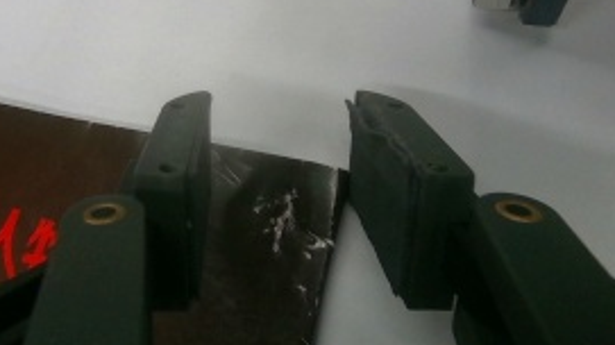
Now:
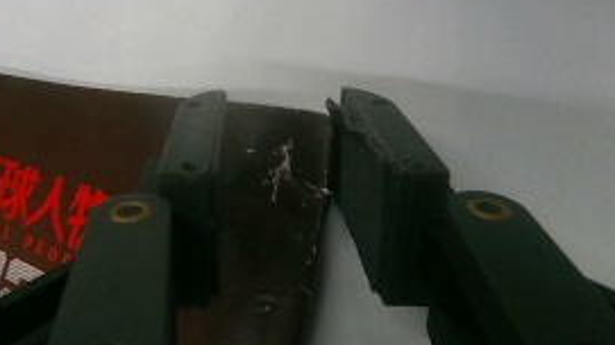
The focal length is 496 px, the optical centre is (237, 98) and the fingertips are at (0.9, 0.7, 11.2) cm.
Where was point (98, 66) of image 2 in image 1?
[74, 98]
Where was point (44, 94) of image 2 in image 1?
[6, 119]
